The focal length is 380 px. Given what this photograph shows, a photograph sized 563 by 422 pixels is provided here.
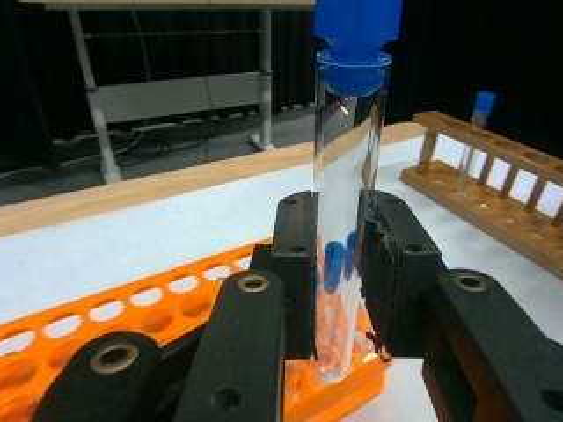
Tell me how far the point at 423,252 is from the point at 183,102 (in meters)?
1.799

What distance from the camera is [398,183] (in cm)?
46.1

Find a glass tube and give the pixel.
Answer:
[343, 211]

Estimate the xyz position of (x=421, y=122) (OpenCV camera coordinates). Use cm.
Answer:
(15.6, -9.9, 41.7)

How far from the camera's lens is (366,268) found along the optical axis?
89 millimetres

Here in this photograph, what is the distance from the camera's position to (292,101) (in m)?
2.512

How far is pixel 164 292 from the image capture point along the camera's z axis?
0.237m

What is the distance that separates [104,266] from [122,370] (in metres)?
0.300

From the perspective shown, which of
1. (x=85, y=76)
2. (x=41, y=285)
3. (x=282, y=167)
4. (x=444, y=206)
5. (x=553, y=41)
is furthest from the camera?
(x=85, y=76)

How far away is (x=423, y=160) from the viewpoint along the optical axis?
44.5 cm

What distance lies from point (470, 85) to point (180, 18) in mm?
1382

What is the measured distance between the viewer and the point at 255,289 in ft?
0.228

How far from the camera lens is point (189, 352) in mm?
70

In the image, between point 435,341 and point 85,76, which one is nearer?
point 435,341

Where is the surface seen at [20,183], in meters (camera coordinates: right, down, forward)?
(-1.108, -0.116, 1.678)

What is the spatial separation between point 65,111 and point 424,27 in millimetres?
1696

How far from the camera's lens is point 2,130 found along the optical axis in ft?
5.023

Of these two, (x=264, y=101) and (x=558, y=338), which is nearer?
(x=558, y=338)
